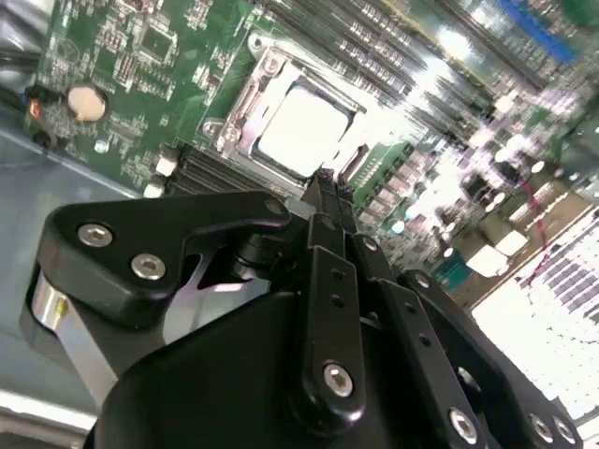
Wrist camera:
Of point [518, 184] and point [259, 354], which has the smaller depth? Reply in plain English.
Point [259, 354] is nearer.

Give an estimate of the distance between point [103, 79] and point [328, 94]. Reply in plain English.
Best guess: 12.7 centimetres.

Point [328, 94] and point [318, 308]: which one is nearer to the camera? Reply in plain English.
Should be point [318, 308].

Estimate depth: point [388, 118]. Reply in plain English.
Close to 22.1 centimetres.

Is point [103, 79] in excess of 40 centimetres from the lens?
No.

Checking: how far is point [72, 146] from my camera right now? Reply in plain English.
Maybe 22.7 centimetres.

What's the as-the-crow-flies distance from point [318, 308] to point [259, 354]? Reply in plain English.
It comes to 1.5 centimetres.

